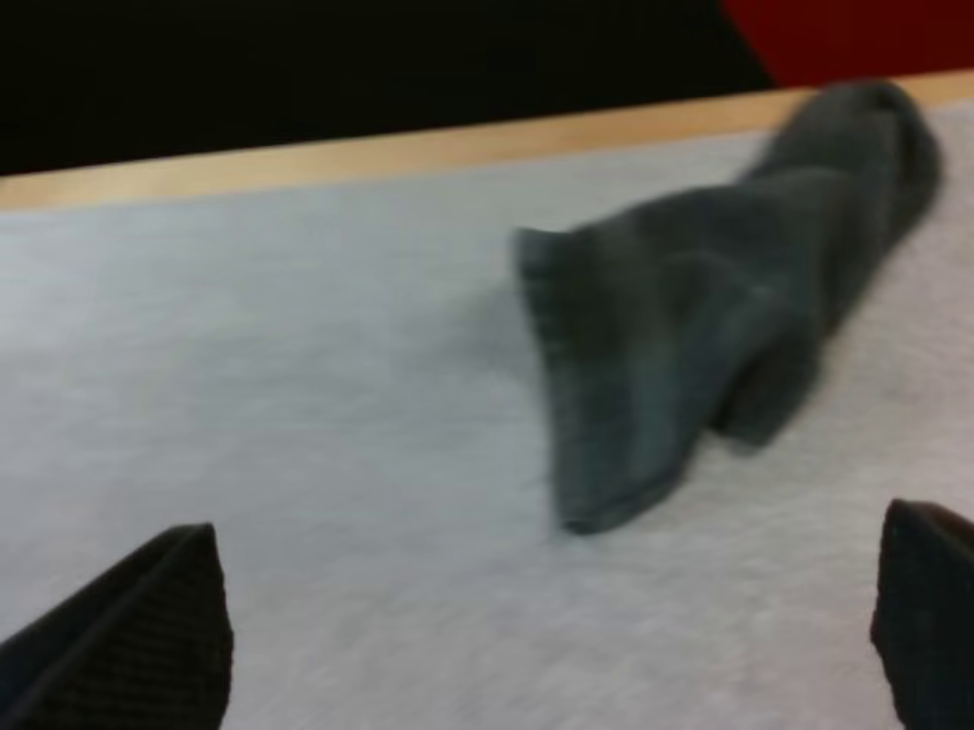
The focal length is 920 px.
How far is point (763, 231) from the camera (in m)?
0.444
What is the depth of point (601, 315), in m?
0.470
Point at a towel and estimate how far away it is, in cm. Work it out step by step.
Position in the image: (716, 326)
Edges: (546, 389), (929, 210)
Apparent size = sqrt((929 - 546)^2 + (389 - 210)^2) = 423 px
Physical size ≈ 20.9 cm
Depth = focal length * physical size / apparent size = 920 * 20.9 / 423 = 45.5 cm
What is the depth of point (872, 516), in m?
0.390
